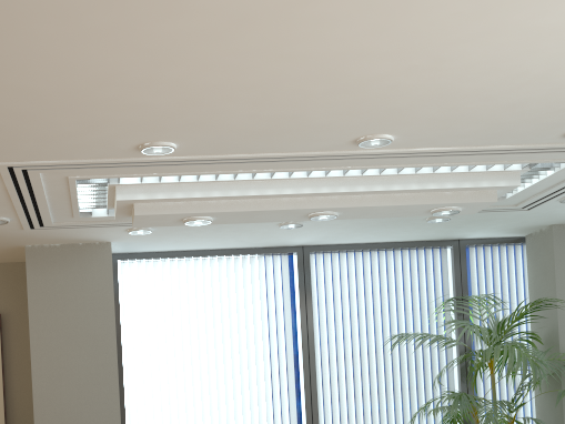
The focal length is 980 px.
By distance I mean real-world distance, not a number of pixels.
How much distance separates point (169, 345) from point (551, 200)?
12.4 feet

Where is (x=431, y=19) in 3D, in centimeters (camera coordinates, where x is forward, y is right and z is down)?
(446, 62, -79)

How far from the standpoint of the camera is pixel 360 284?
33.4 feet

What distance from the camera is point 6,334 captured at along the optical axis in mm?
9600

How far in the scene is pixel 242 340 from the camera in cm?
986

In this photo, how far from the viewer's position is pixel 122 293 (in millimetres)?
9714

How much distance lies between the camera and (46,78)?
4.72 meters

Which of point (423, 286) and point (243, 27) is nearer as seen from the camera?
point (243, 27)

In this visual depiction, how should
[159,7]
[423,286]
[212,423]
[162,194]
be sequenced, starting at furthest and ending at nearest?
1. [423,286]
2. [212,423]
3. [162,194]
4. [159,7]

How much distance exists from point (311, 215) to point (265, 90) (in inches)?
94.5

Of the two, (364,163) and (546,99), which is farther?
(364,163)

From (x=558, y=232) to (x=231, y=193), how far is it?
13.5ft

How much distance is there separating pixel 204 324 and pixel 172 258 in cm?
74

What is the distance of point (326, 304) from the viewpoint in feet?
33.0

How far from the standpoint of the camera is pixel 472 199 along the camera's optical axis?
752cm

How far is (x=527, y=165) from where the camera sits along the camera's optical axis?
24.4ft

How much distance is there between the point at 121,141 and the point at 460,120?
6.47 feet

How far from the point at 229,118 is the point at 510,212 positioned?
4202mm

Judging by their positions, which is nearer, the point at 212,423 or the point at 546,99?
the point at 546,99

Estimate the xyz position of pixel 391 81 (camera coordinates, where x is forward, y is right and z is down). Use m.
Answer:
(5.22, 0.53, -0.64)

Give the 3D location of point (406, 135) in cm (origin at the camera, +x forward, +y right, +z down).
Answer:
(627, 74, -44)

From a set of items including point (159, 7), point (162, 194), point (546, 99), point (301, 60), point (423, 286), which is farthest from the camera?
point (423, 286)

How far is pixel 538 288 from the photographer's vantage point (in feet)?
33.1
